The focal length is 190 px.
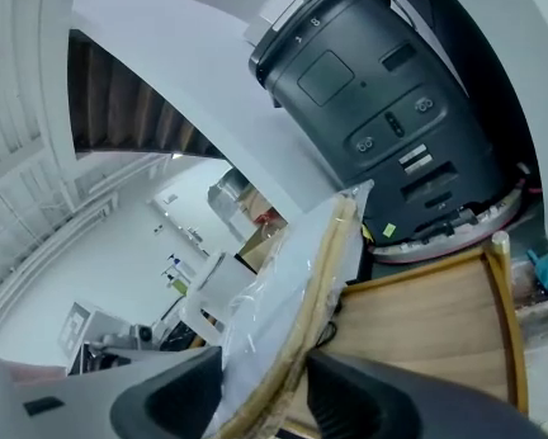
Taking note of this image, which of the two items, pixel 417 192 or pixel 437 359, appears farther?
pixel 417 192

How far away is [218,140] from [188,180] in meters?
3.521

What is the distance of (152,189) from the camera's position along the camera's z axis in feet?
10.934

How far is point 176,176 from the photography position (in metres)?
3.729

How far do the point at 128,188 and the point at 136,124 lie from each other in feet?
5.656

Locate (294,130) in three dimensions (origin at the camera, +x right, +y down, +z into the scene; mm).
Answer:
(115, -496, 1050)

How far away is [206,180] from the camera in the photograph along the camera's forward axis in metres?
4.070

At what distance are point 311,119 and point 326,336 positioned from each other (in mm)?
689

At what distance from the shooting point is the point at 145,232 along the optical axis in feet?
9.578

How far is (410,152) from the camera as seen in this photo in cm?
56.3

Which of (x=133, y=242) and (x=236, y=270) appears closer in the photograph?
(x=236, y=270)

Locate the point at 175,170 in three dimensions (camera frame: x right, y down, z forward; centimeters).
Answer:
(-200.8, -107.0, 377.4)

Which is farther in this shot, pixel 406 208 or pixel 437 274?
pixel 406 208

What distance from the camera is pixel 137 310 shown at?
2.287 metres

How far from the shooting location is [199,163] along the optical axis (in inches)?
165.14

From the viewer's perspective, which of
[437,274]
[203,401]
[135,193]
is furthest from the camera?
[135,193]

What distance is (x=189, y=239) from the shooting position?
3.303 metres

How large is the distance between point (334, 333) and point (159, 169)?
4.192m

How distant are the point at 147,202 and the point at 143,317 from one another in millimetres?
2022

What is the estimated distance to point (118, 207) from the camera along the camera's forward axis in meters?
2.827

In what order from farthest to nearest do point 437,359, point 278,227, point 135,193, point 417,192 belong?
point 135,193, point 278,227, point 417,192, point 437,359

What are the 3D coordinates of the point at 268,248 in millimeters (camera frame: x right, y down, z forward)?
(-28, 138, 930)

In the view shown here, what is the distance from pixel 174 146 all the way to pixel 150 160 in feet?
2.911
